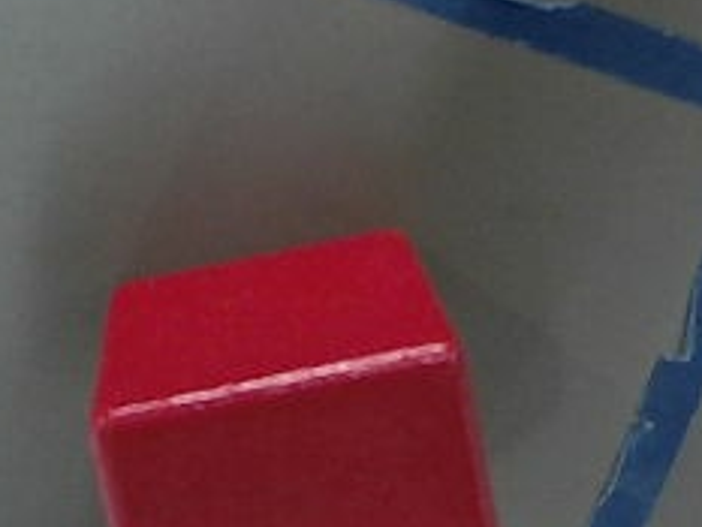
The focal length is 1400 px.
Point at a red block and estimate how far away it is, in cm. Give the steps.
Location: (284, 411)
Endpoints: (108, 521), (477, 447)
Apparent size = sqrt((477 - 108)**2 + (521 - 447)**2) = 376 px
Actual size ~ 4.8 cm
Depth = focal length * actual size / apparent size = 1400 * 4.8 / 376 = 17.9 cm
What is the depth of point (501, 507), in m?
0.24
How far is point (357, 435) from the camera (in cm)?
17.8
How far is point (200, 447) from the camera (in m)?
0.18
